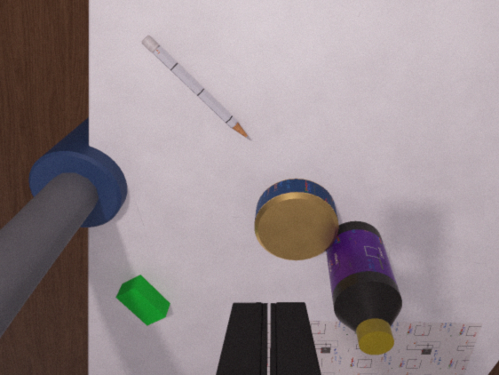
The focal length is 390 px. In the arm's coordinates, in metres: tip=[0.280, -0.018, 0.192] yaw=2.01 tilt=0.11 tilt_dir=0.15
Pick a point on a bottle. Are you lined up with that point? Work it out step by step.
Bottle: at (364, 286)
Spot straight below the gripper: (281, 53)
Gap right in the picture ≈ 0.077 m
Gap up in the picture ≈ -0.182 m
Picture right, in the arm's axes = (cos(yaw), sin(yaw)) = (cos(2.01), sin(2.01)) = (-0.425, 0.905)
Picture up, in the arm's axes = (-sin(yaw), cos(yaw)) = (-0.905, -0.425)
Move = gap right · picture right + gap up · picture up = 0.077 · (-0.425, 0.905) + (-0.182) · (-0.905, -0.425) = (0.132, 0.147) m
Goal = tip + move = (0.280, -0.018) + (0.132, 0.147) = (0.412, 0.129) m
Length of the move = √(0.132² + 0.147²) = 0.198 m
Lined up (within 0.02 m)? 0.198 ≥ 0.02, so no
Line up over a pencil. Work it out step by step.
Pencil: at (192, 84)
Spot straight below the gripper: (281, 53)
Gap right in the picture ≈ -0.079 m
Gap up in the picture ≈ -0.027 m
Picture right, in the arm's axes = (cos(yaw), sin(yaw)) = (cos(2.01), sin(2.01)) = (-0.425, 0.905)
Picture up, in the arm's axes = (-sin(yaw), cos(yaw)) = (-0.905, -0.425)
Move = gap right · picture right + gap up · picture up = -0.079 · (-0.425, 0.905) + (-0.027) · (-0.905, -0.425) = (0.058, -0.060) m
Goal = tip + move = (0.280, -0.018) + (0.058, -0.060) = (0.338, -0.078) m
Length of the move = √(0.058² + (-0.060)²) = 0.083 m
Lined up to begin with (within 0.02 m)? 0.083 ≥ 0.02, so no
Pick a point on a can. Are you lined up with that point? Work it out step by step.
Can: at (296, 219)
Spot straight below the gripper: (281, 53)
Gap right in the picture ≈ 0.017 m
Gap up in the picture ≈ -0.153 m
Picture right, in the arm's axes = (cos(yaw), sin(yaw)) = (cos(2.01), sin(2.01)) = (-0.425, 0.905)
Picture up, in the arm's axes = (-sin(yaw), cos(yaw)) = (-0.905, -0.425)
Move = gap right · picture right + gap up · picture up = 0.017 · (-0.425, 0.905) + (-0.153) · (-0.905, -0.425) = (0.131, 0.080) m
Goal = tip + move = (0.280, -0.018) + (0.131, 0.080) = (0.411, 0.062) m
Length of the move = √(0.131² + 0.080²) = 0.153 m
Lined up (within 0.02 m)? 0.153 ≥ 0.02, so no
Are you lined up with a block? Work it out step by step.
Block: at (143, 300)
Spot straight below the gripper: (281, 53)
Gap right in the picture ≈ -0.156 m
Gap up in the picture ≈ -0.282 m
Picture right, in the arm's axes = (cos(yaw), sin(yaw)) = (cos(2.01), sin(2.01)) = (-0.425, 0.905)
Picture up, in the arm's axes = (-sin(yaw), cos(yaw)) = (-0.905, -0.425)
Move = gap right · picture right + gap up · picture up = -0.156 · (-0.425, 0.905) + (-0.282) · (-0.905, -0.425) = (0.322, -0.021) m
Goal = tip + move = (0.280, -0.018) + (0.322, -0.021) = (0.602, -0.039) m
Length of the move = √(0.322² + (-0.021)²) = 0.323 m
Lined up (within 0.02 m)? 0.323 ≥ 0.02, so no
